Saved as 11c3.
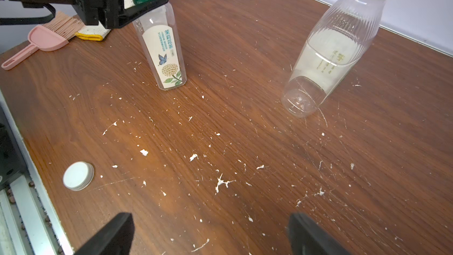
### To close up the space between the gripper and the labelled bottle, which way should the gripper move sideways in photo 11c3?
right

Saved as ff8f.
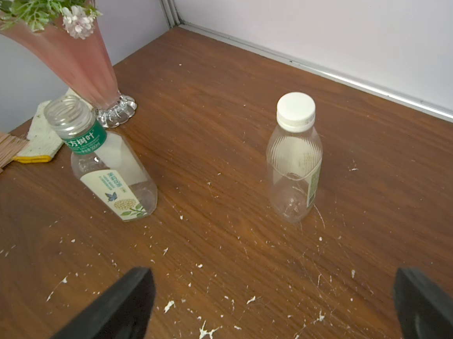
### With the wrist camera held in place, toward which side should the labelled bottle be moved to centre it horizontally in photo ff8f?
right

